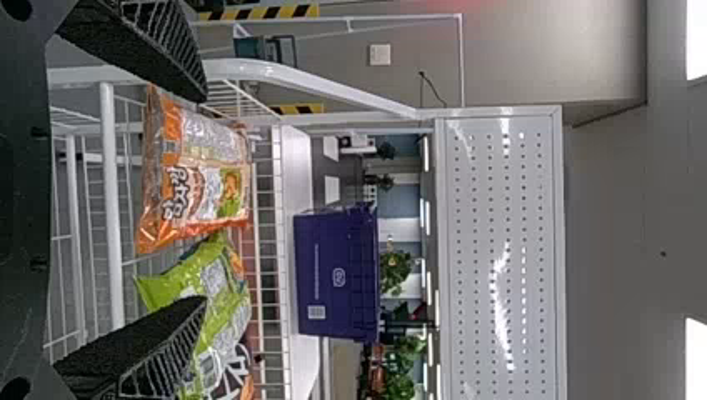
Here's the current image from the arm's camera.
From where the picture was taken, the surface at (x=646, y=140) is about 2.09 meters away.
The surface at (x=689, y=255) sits 1.81 meters from the camera.
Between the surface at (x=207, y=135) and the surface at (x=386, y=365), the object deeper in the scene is the surface at (x=386, y=365).
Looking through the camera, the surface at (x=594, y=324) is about 2.68 meters away.
